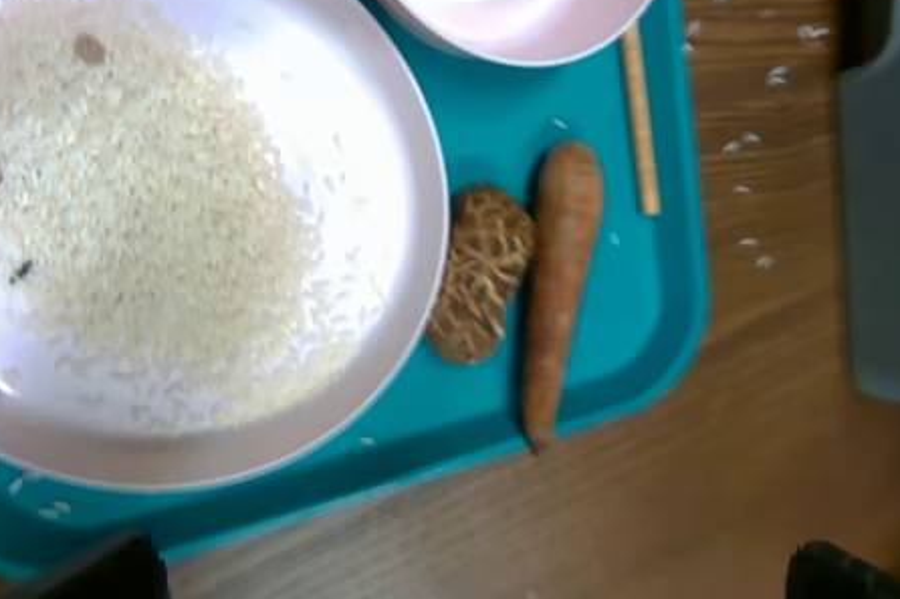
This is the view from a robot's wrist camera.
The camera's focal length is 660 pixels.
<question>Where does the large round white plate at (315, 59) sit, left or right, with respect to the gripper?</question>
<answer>left</answer>
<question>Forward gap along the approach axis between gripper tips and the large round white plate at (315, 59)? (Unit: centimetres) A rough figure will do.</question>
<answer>about 18 centimetres</answer>
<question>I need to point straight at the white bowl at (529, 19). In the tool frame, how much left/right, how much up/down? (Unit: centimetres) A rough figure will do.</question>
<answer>right: 2 centimetres and up: 7 centimetres</answer>
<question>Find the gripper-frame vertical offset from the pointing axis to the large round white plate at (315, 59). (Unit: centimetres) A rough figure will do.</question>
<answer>up: 6 centimetres</answer>
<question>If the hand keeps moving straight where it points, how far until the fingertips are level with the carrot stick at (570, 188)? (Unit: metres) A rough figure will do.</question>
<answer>about 0.18 metres</answer>
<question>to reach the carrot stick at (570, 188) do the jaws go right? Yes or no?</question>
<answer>yes</answer>
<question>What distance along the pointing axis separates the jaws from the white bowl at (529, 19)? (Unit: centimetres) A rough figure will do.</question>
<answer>about 21 centimetres</answer>
